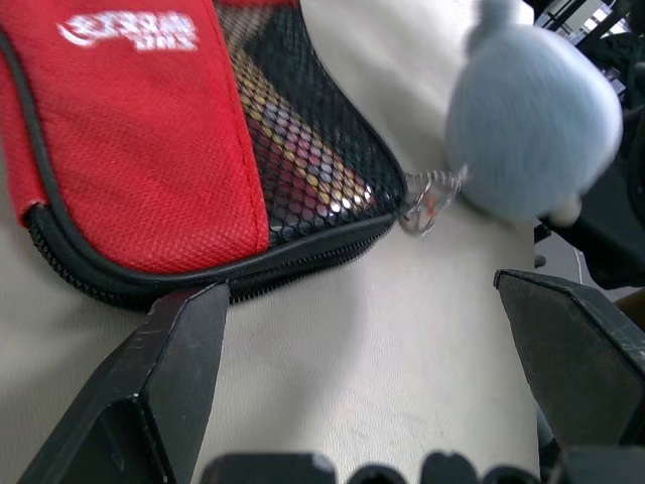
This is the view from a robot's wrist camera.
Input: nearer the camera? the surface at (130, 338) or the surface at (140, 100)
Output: surface at (130, 338)
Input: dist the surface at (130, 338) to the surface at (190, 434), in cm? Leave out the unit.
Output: 2.2
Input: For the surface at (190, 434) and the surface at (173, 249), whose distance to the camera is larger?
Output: surface at (173, 249)
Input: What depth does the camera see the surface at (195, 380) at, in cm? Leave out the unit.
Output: 7.7
